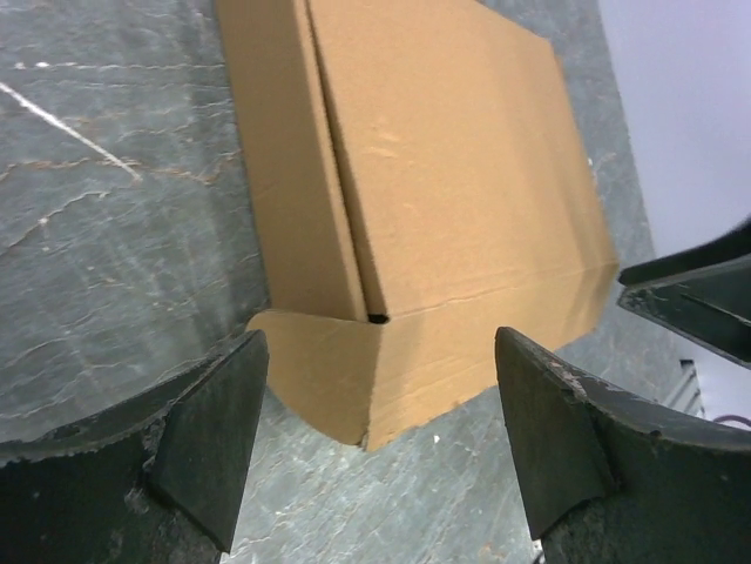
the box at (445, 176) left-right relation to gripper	right
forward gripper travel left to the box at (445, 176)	0.095 metres
